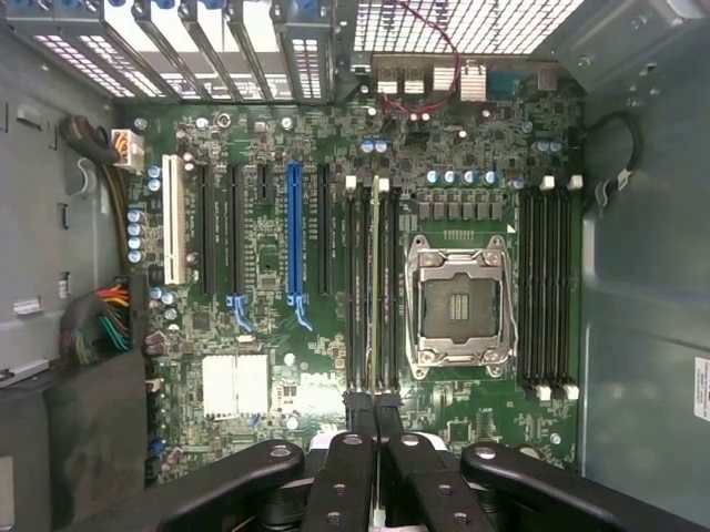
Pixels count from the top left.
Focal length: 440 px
* **the point at x=399, y=59 range from camera:** 10.9 inches
* **depth to the point at x=155, y=156:** 11.9 inches
* **the point at x=213, y=72 range from camera:** 10.0 inches
* **sensor-to-point at x=356, y=257 distance:** 12.2 inches
